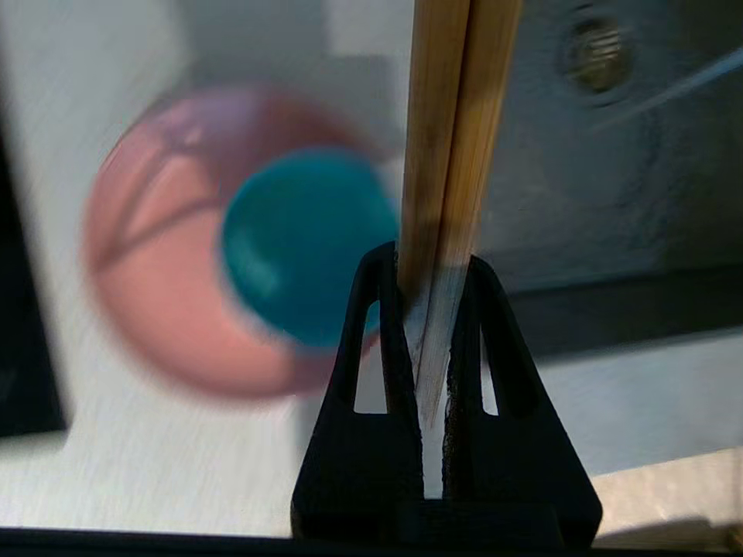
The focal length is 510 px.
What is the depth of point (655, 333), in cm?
42.5
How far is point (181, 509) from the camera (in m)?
0.354
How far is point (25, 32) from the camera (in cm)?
30.2
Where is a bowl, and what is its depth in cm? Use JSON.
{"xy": [300, 239], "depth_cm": 29.3}
